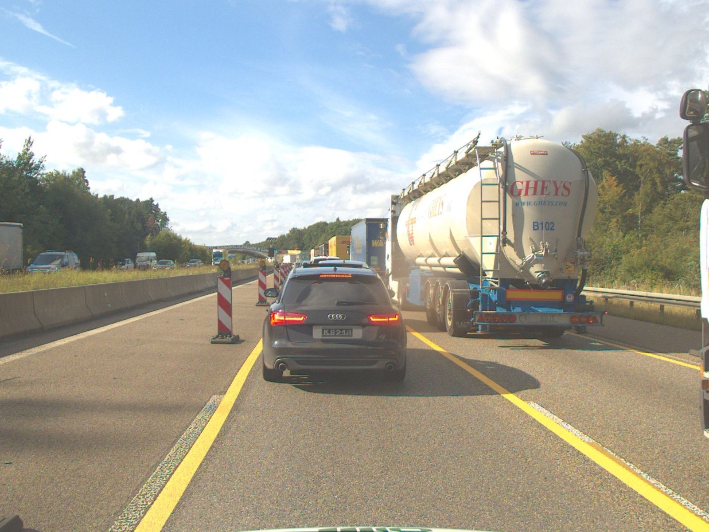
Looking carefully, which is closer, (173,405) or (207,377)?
(173,405)

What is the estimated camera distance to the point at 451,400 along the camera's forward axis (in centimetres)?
816

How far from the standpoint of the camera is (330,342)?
8.45 metres

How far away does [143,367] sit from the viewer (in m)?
10.2

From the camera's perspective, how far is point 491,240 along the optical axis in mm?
13350

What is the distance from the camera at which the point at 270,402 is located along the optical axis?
7.81 meters

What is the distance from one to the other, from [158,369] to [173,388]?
4.73 feet

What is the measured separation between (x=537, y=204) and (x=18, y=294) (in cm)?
1039

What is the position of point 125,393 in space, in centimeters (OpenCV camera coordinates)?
(-266, 141, 826)

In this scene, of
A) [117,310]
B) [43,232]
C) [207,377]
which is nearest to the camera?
[207,377]

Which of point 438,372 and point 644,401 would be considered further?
point 438,372

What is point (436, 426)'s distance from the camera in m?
6.86

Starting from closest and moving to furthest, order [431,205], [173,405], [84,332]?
[173,405]
[84,332]
[431,205]

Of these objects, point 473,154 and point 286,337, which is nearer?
point 286,337

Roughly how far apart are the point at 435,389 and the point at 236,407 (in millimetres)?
2533

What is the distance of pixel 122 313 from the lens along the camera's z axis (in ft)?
69.1

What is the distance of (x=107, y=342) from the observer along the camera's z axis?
13.4m

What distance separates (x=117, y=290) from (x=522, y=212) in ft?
44.3

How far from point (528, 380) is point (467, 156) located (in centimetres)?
586

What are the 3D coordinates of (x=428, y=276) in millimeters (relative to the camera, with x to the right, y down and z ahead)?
(2006, 276, 19365)

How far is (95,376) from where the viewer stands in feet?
31.0

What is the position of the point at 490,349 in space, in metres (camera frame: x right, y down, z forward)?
(2.47, 1.44, 13.06)

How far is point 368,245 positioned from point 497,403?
3444 centimetres
